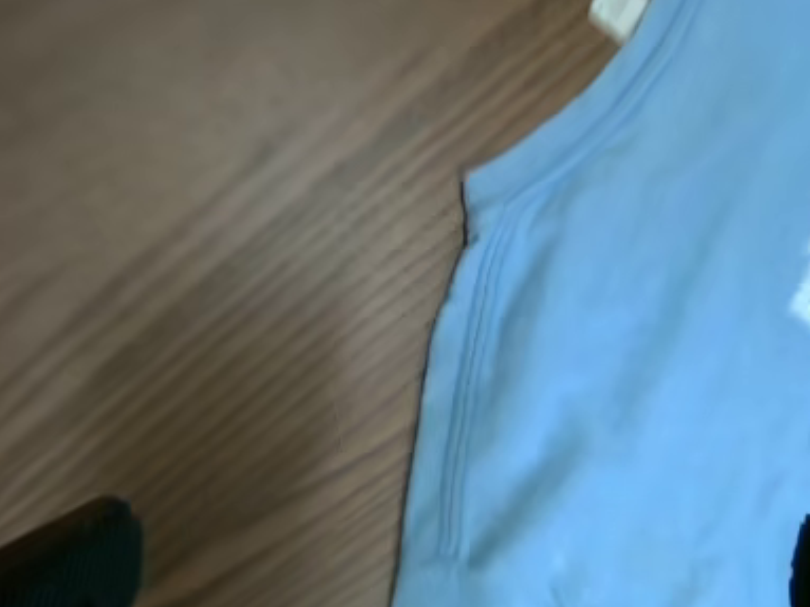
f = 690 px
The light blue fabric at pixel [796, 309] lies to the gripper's right.
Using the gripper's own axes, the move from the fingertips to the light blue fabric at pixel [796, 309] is 15.7 cm right, 8.1 cm down and 22.4 cm forward.
